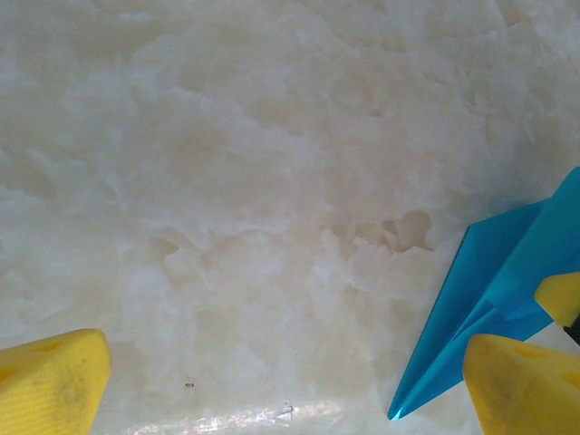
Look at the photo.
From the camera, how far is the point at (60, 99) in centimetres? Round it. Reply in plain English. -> About 15 centimetres.
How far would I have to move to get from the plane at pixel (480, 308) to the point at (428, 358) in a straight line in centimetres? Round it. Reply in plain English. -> My estimate is 5 centimetres.
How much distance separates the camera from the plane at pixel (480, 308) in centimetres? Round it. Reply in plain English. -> Close to 23 centimetres.
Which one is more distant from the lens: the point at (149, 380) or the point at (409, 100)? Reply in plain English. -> The point at (409, 100), it's more distant.
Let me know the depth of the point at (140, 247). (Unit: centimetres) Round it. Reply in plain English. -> It's about 16 centimetres away.
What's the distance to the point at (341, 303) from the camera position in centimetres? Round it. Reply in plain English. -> About 21 centimetres.
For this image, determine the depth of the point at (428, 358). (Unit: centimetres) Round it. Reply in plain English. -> Around 23 centimetres.
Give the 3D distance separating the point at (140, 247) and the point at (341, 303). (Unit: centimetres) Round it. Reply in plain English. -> approx 11 centimetres
